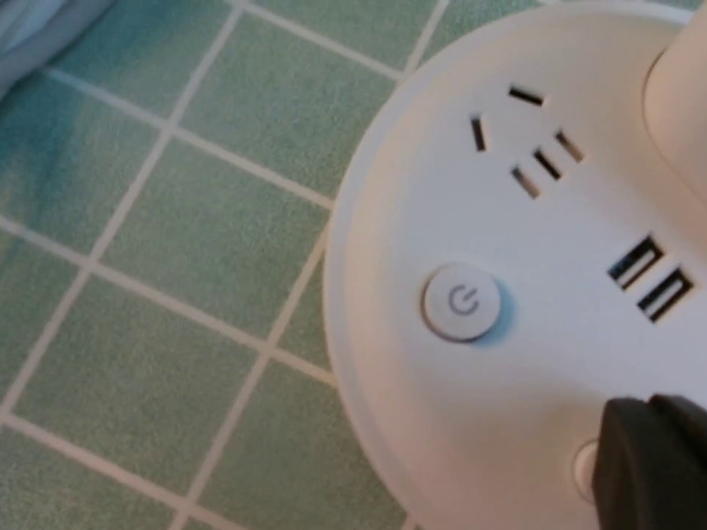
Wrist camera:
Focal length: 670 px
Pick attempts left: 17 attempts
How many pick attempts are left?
There are 17 attempts left.

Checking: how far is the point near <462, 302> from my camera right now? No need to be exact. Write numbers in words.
one hundred twenty-eight millimetres

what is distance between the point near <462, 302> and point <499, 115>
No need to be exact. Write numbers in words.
forty-one millimetres

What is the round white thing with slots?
A power strip

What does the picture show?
A round white power strip with socket slots, USB ports and a power button sits on a green checked surface, with a dark gripper at the lower right edge.

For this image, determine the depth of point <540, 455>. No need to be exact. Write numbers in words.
one hundred twenty-four millimetres

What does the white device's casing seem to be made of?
It seems to be made of plastic.

